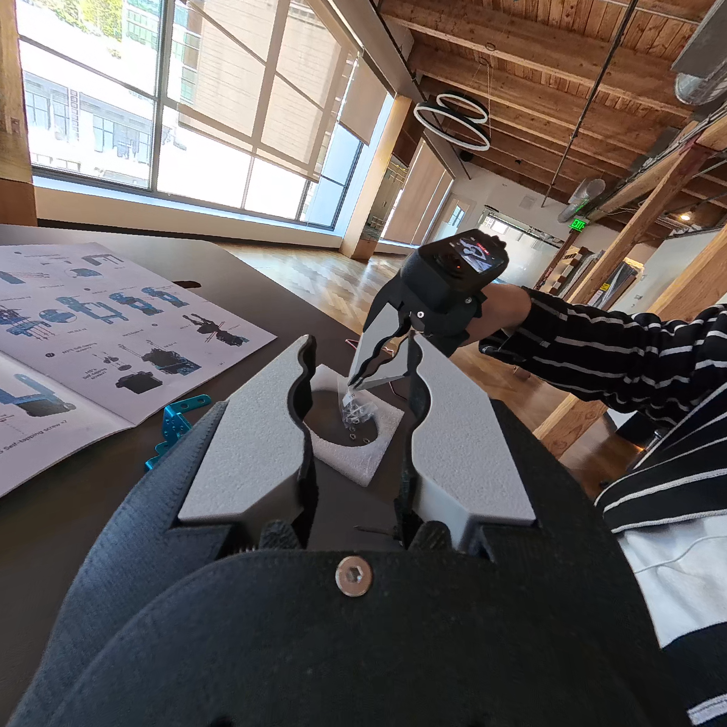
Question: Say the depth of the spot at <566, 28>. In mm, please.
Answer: about 3189 mm

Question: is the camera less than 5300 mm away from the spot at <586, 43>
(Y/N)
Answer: Y

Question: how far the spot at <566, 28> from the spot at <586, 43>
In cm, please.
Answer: about 26.3 cm

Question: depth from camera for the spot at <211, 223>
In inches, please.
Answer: about 141.0 in

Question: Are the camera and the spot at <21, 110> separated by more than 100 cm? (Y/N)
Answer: Y

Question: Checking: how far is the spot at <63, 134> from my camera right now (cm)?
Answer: about 247.8 cm

